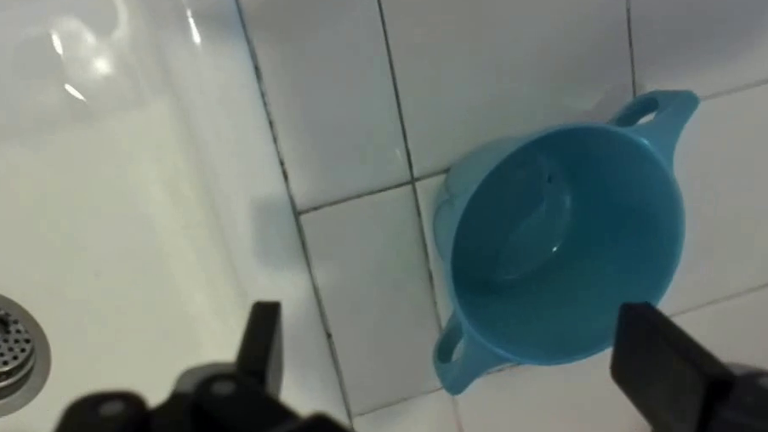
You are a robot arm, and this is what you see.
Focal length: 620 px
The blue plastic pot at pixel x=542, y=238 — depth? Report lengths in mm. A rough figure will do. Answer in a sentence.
The depth is 300 millimetres.
